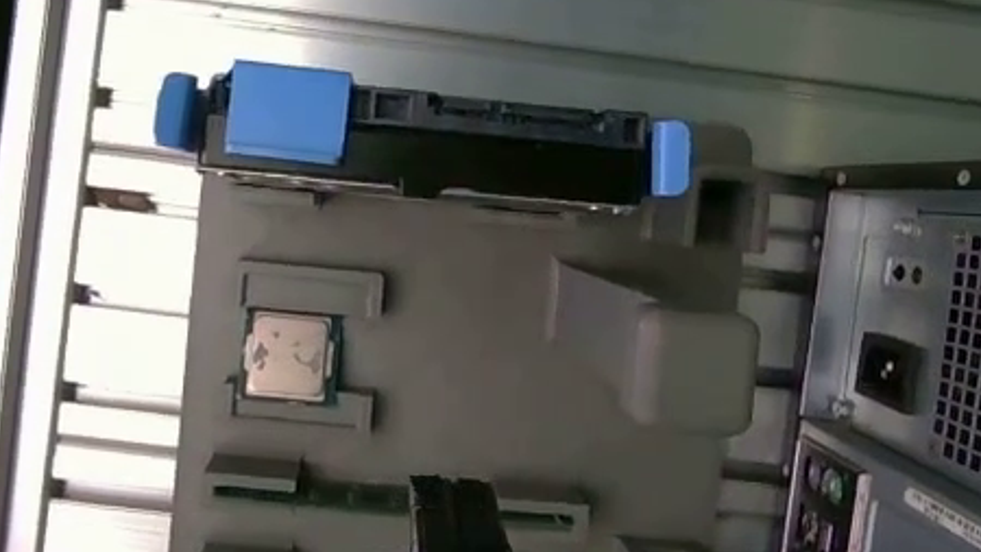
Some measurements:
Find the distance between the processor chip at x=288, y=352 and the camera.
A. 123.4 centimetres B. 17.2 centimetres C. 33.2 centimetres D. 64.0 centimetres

C

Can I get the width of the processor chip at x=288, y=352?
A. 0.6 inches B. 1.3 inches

B

